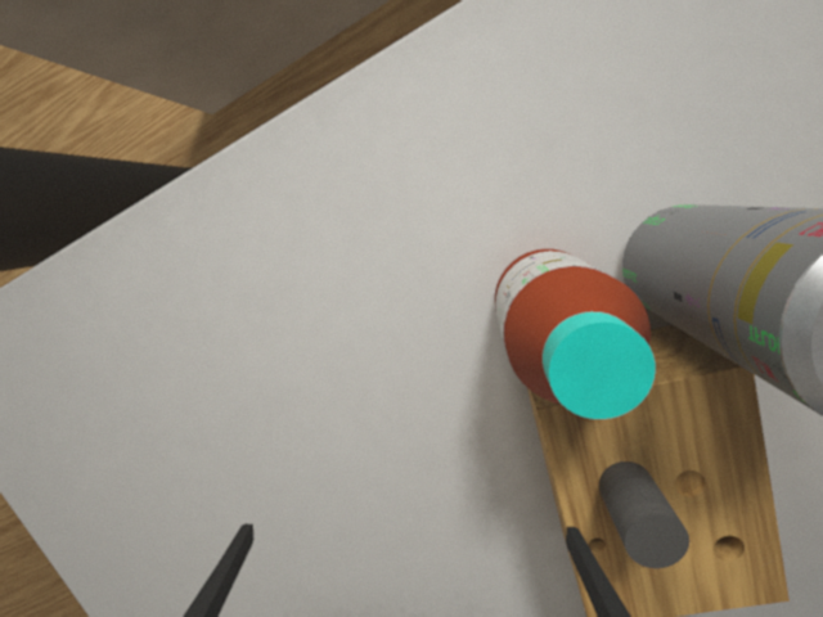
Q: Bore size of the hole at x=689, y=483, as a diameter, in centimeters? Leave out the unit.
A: 1
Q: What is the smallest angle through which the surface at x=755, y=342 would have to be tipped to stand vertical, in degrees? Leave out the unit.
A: 0
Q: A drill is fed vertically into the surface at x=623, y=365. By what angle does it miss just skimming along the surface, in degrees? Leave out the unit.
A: 90
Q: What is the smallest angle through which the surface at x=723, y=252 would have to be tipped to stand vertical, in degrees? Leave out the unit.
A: 0
